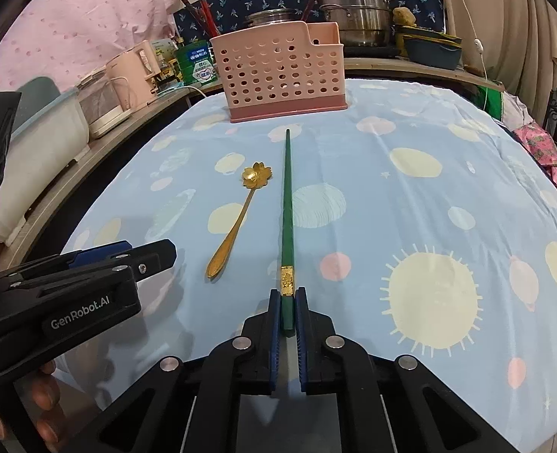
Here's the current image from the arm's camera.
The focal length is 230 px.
the chopstick at pixel 287,196 camera distance ... 18 cm
the worktop at pixel 419,196 camera distance ... 16 cm
the pink perforated utensil holder at pixel 283,80 camera distance ... 29 cm
the point at 372,132 camera distance ... 24 cm
the point at 371,318 camera distance ... 11 cm
the point at 107,221 camera distance ... 23 cm
